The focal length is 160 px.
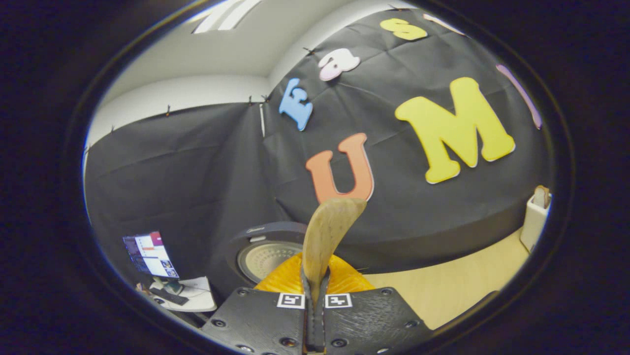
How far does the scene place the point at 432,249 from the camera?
1.392 ft

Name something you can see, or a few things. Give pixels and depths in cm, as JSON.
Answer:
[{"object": "wooden spoon", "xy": [327, 231], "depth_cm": 9.2}]

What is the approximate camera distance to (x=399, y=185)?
0.491 metres

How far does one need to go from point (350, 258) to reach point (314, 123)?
75.5 cm

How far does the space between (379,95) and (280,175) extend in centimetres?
70.6

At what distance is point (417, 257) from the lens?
46.9 centimetres

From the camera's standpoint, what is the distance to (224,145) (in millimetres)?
896

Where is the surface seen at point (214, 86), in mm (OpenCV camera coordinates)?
(-1242, -1514, 1316)

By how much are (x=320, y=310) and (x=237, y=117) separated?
1277 millimetres

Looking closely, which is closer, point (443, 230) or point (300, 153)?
point (443, 230)

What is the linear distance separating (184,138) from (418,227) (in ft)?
4.489

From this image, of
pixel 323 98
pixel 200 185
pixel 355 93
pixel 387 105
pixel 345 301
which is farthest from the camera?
pixel 200 185

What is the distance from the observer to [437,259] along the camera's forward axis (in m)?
0.410

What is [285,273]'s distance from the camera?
9.7 centimetres

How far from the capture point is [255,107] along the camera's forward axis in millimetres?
1057

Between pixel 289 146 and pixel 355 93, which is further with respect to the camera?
pixel 289 146

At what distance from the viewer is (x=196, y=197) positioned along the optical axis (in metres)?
0.757

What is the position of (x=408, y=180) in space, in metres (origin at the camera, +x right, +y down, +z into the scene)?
(0.314, -0.044, 0.468)
